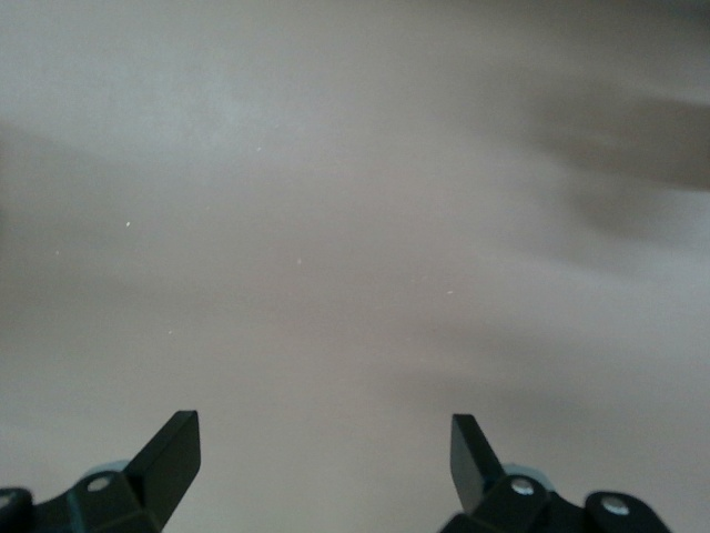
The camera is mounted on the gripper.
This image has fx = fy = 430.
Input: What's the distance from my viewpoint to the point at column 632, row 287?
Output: 52.1 cm.
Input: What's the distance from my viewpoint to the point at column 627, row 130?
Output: 49.2 cm.
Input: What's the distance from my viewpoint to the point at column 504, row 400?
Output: 55.2 cm.
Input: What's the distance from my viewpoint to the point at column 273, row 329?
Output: 55.2 cm.
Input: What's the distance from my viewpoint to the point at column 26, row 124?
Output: 52.4 cm.
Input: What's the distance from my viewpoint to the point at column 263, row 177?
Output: 52.1 cm.
